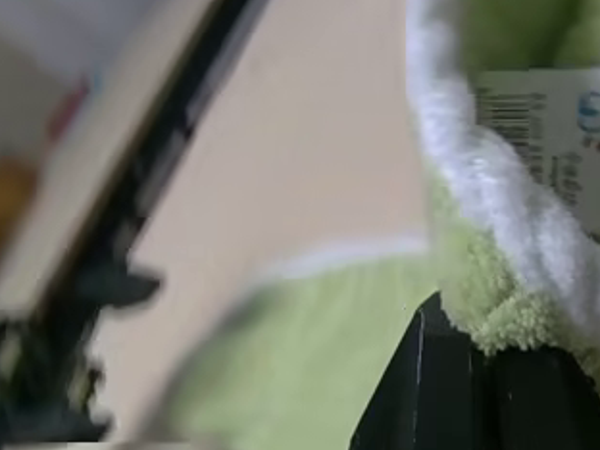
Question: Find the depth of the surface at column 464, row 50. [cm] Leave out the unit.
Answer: 12.6

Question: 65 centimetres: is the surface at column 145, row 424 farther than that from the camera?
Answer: No.

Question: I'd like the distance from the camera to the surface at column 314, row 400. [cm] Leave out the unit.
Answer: 35.2

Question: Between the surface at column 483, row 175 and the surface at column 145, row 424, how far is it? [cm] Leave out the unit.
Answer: 44.6

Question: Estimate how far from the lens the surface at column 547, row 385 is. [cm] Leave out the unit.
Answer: 9.2

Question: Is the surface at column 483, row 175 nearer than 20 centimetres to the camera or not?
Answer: Yes.

